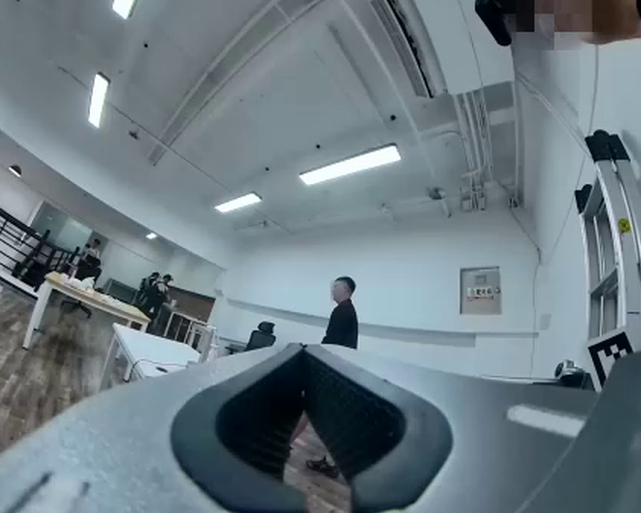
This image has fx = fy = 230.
Query: Would you say the point at (326, 209) sits under 7.8 metres away from the camera?
Result: yes
Query: Are the camera and the point at (90, 209) separated by more than 8 metres?
Result: no
Query: Depth of the point at (407, 293) from the viewer?
Result: It's about 2.92 metres away.
Query: Find the distance between the point at (195, 162) and the camera.
Result: It's about 3.63 metres away.
Query: Please compare the point at (255, 130) and the point at (475, 55) and say which is nearer to the camera.
Result: That would be the point at (475, 55).
